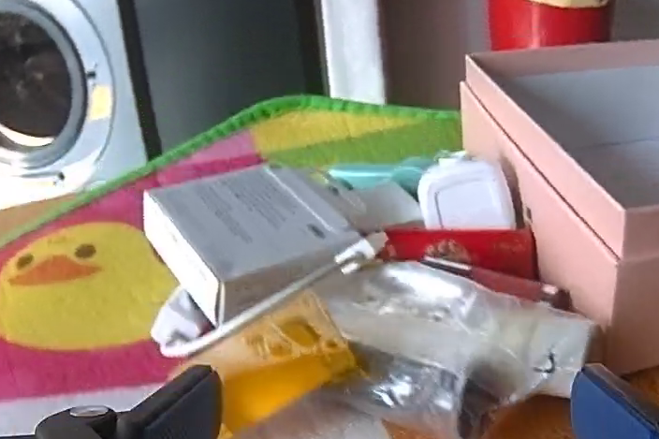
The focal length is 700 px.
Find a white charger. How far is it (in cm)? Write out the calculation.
Position in the image: (469, 193)
Edges: (417, 191), (511, 191)
Size in the image = 511 − 417 = 94 px
Physical size ≈ 4.1 cm
Depth = focal length × physical size / size in the image = 700 × 4.1 / 94 = 30.5 cm
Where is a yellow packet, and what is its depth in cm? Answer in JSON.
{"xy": [288, 370], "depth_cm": 21.5}
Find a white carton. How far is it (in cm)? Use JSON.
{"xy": [250, 239], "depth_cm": 26.4}
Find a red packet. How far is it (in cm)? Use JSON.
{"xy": [464, 243], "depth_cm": 29.8}
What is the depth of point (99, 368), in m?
0.260
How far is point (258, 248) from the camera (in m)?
0.260
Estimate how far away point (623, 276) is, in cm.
22.2
